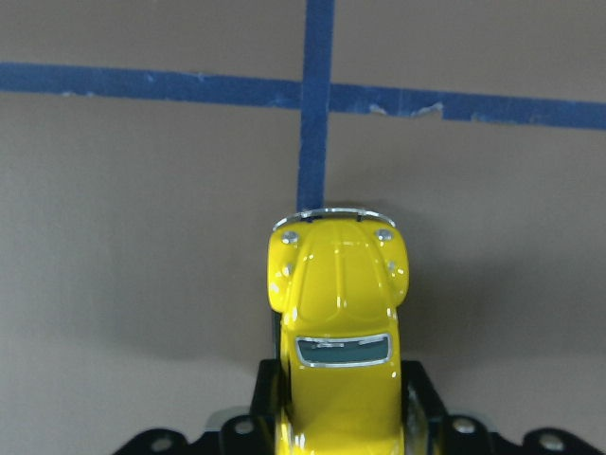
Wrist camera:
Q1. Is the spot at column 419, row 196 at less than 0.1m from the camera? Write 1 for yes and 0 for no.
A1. 0

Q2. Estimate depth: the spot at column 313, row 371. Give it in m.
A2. The camera is 0.131m from the spot at column 313, row 371.

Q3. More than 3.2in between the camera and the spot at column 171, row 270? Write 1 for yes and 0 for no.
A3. 1

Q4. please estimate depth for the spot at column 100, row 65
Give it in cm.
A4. That's 15.3cm.

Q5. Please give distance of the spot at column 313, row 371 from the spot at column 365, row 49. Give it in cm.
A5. About 11.1cm.

